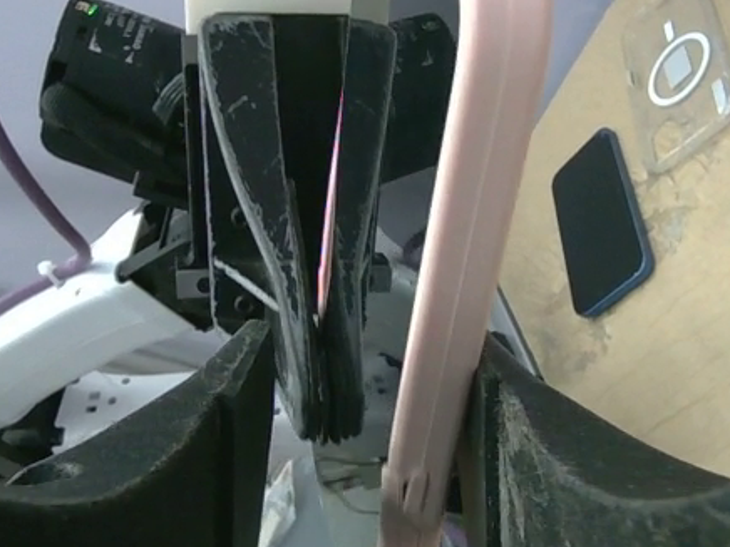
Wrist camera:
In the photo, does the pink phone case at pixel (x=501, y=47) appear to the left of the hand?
no
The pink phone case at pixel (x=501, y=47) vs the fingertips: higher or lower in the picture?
higher
